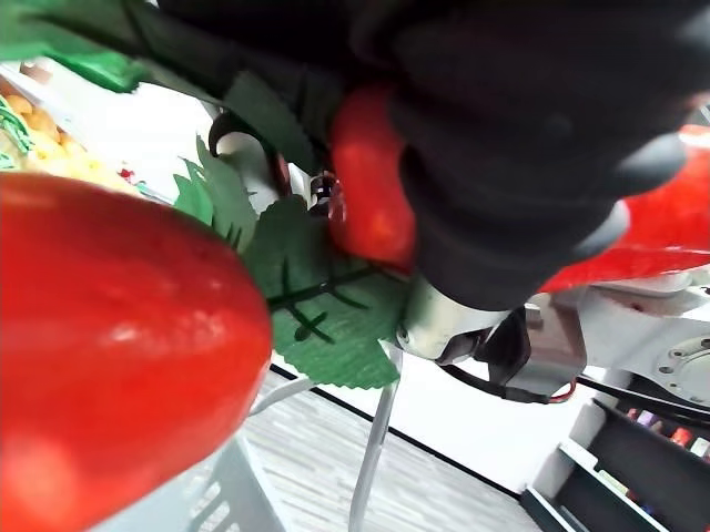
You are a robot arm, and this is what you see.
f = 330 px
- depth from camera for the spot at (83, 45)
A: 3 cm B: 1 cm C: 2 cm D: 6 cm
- D
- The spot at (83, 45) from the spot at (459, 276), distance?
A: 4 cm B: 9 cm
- B
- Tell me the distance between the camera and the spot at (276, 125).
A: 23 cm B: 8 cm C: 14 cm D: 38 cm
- B
